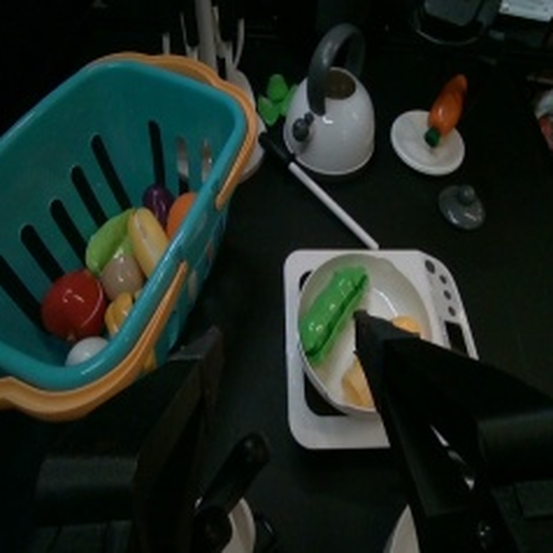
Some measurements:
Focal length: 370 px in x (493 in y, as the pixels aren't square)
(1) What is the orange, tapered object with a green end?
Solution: It looks like a toy carrot.
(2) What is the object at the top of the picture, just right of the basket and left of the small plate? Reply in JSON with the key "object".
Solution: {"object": "kettle"}
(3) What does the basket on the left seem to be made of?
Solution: Hard plastic
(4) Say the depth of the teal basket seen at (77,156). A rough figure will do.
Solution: around 349 mm
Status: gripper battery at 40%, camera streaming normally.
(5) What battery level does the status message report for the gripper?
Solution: The gripper battery is at 40%.
